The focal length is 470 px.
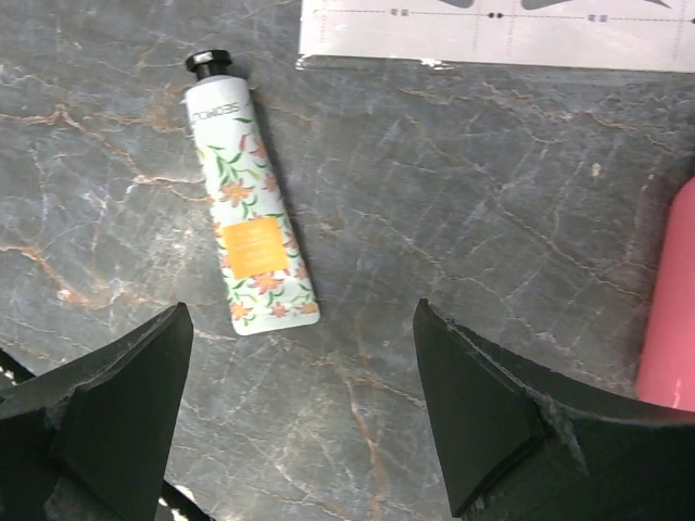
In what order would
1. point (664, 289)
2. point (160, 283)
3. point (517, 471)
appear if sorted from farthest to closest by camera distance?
point (160, 283)
point (664, 289)
point (517, 471)

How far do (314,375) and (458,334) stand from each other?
0.104 meters

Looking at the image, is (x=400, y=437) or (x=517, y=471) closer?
(x=517, y=471)

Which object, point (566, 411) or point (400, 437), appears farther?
point (400, 437)

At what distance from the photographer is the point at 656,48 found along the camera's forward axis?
186 mm

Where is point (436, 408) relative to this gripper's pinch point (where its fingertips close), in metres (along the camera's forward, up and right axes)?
(-0.020, -0.023, 0.038)

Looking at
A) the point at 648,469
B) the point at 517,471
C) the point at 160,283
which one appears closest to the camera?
the point at 648,469

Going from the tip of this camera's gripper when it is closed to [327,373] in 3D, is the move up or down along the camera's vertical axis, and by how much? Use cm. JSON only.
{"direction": "down", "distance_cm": 3.2}

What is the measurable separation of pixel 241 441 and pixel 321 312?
0.071 m

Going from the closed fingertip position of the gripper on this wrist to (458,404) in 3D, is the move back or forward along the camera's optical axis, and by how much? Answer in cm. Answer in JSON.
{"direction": "back", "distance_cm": 3.9}

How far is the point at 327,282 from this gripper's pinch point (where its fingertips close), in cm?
5.3

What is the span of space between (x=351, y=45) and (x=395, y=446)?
171mm

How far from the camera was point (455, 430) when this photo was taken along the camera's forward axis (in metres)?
0.112

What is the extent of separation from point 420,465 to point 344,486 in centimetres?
3.5

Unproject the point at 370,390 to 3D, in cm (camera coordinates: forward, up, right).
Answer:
(20.5, -5.6, 1.0)

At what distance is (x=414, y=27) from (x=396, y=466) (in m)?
0.184

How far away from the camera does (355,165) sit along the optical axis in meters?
0.195

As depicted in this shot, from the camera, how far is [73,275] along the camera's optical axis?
8.10 inches

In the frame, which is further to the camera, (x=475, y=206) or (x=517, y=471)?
(x=475, y=206)

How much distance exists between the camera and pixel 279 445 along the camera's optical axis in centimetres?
21.0

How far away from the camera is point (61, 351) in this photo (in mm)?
210

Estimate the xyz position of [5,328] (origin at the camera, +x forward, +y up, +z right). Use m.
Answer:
(0.210, -0.033, -0.163)

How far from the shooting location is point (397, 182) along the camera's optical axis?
196 millimetres

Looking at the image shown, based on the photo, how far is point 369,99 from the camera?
0.192 meters

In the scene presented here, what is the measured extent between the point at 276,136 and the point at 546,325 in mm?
136

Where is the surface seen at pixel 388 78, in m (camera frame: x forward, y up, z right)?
(0.191, 0.073, 0.016)

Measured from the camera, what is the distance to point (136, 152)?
0.199 metres
